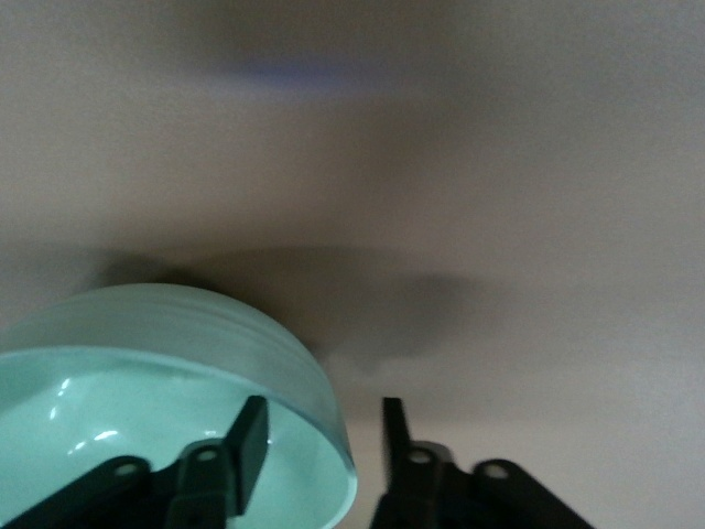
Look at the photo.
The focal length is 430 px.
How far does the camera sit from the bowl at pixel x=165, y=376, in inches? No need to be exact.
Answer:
7 inches.
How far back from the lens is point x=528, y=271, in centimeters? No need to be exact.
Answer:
16 centimeters.
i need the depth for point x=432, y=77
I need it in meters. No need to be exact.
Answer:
0.12 meters.
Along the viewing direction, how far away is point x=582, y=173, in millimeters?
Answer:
134 millimeters.
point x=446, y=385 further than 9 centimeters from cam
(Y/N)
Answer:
Y.
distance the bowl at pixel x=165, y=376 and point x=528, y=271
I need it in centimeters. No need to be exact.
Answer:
15 centimeters.
